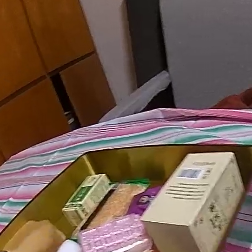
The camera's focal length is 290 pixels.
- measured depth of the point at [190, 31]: 98.4cm
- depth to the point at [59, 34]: 128.6cm
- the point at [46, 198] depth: 37.2cm
